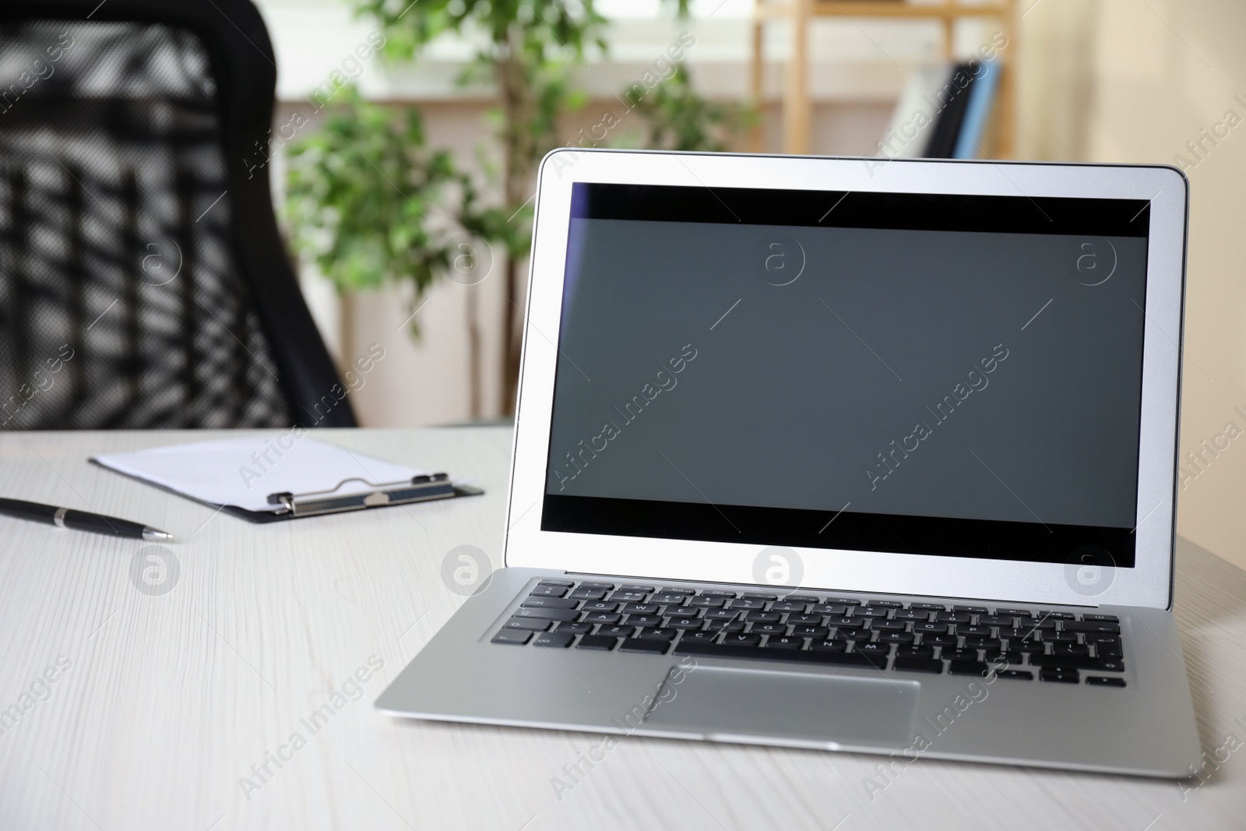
Input: Less than 590 mm from the camera: is that where the laptop keyboard is? (yes/no)
Output: no
Input: What's the depth of the laptop at x=844, y=461 in this frame? No need to be exact. Use a full sentence.
Output: The laptop at x=844, y=461 appears at a camera distance of 860 mm.
Input: Could you check which is nearer to the camera, the laptop screen bezel or pixel x=58, y=161? Use a full sentence.
Output: From the camera's viewpoint, the closer of the laptop screen bezel and pixel x=58, y=161 is the laptop screen bezel.
Input: what is distance of the keyboard key at x=772, y=653 to the camera
No need to be exact. Use a full sentence.
Output: The image puts the keyboard key at x=772, y=653 at a depth of 755 mm.
